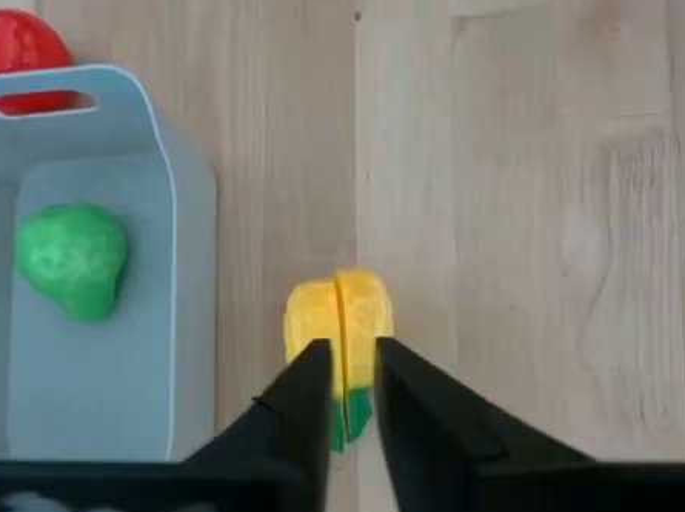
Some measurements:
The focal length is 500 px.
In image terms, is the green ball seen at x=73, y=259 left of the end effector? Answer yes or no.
yes
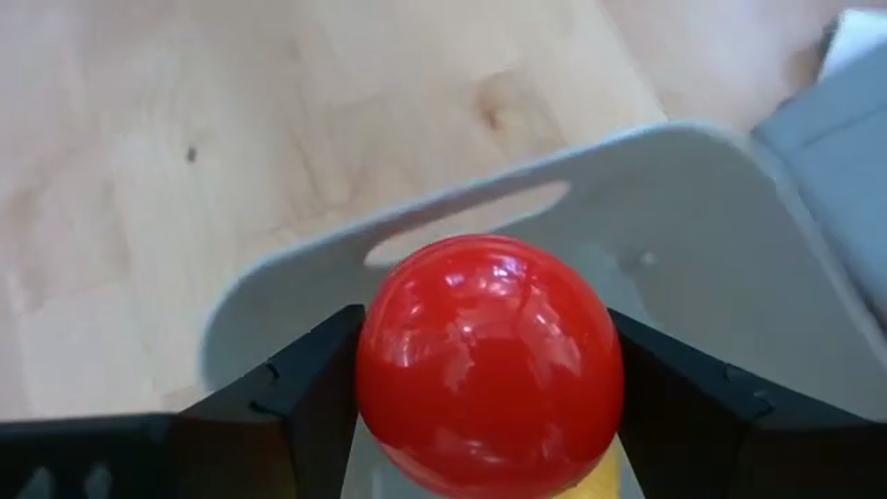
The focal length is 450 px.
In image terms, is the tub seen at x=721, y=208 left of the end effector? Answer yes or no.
no
